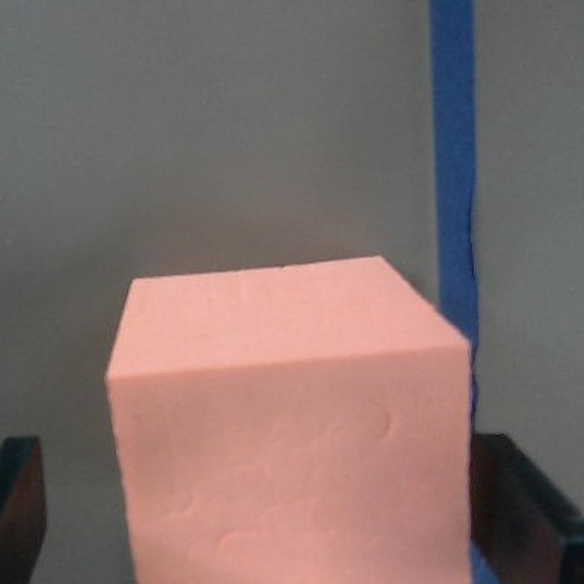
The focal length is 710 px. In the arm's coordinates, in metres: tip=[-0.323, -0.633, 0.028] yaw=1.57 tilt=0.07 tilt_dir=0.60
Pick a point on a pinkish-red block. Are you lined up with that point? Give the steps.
Pinkish-red block: at (288, 402)
Where the gripper would land: (253, 454)
Offset right in the image ≈ 0.004 m
Offset up in the image ≈ 0.027 m
Image right, in the arm's axes = (cos(yaw), sin(yaw)) = (cos(1.57), sin(1.57)) = (0.001, 1.000)
Image up, in the arm's axes = (-sin(yaw), cos(yaw)) = (-1.000, 0.001)
Move = offset right × image right + offset up × image up = 0.004 × (0.001, 1.000) + 0.027 × (-1.000, 0.001) = (-0.027, 0.004) m
New position = tip + move = (-0.323, -0.633) + (-0.027, 0.004) = (-0.350, -0.629) m
Length of the move = √((-0.027)² + 0.004²) = 0.027 m
Lined up (within 0.02 m)? 0.027 ≥ 0.02, so no
